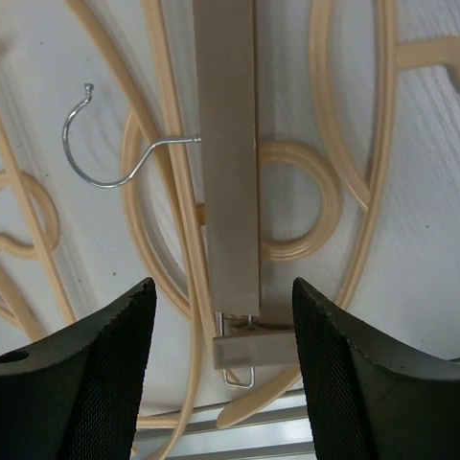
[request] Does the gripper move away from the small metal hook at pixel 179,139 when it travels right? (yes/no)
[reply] yes
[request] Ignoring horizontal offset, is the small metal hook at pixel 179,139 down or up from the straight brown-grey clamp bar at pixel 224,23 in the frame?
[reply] down
